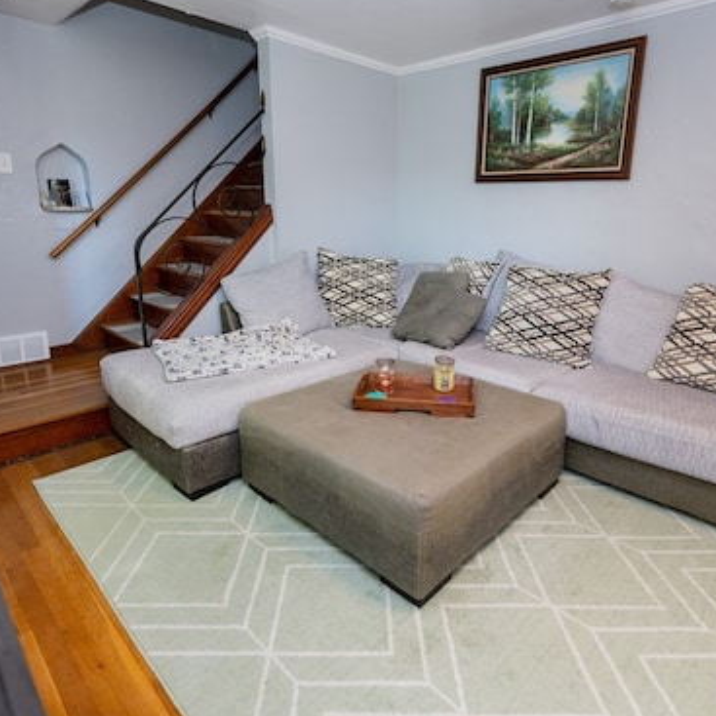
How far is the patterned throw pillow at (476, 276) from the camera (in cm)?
323.4
